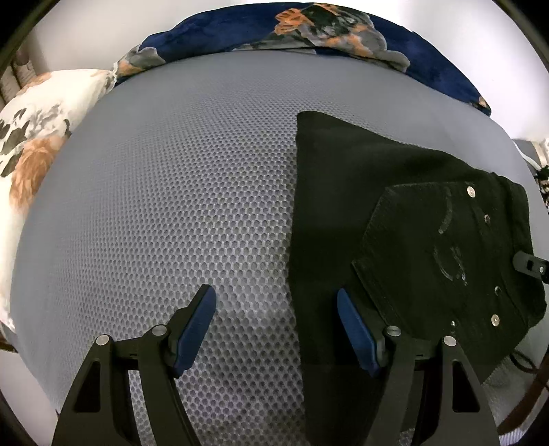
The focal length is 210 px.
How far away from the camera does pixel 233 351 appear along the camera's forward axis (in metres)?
0.118

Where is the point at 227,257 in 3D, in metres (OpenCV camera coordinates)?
(-0.034, 0.018, 0.146)

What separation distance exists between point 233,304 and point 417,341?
11.0cm

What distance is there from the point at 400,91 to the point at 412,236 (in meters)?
0.317

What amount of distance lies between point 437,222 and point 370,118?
16.1cm

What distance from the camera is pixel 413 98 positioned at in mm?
257

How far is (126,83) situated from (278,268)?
0.525 meters

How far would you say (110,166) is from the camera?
0.188 m

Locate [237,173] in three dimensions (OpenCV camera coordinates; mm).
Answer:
(-33, -51, 177)

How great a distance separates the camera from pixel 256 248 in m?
0.149

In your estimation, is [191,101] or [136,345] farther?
[191,101]

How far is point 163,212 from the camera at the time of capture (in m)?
0.161

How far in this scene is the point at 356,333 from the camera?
0.080 meters

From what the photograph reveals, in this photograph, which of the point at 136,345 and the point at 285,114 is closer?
the point at 136,345

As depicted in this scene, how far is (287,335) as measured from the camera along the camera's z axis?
12.2 centimetres

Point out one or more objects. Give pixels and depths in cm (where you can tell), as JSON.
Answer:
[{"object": "black pants", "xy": [394, 219], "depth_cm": 12.5}, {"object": "dark blue blanket", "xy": [240, 31]}, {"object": "floral pillow", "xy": [37, 137]}]

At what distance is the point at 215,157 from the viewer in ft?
0.606

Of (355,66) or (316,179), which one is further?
(355,66)
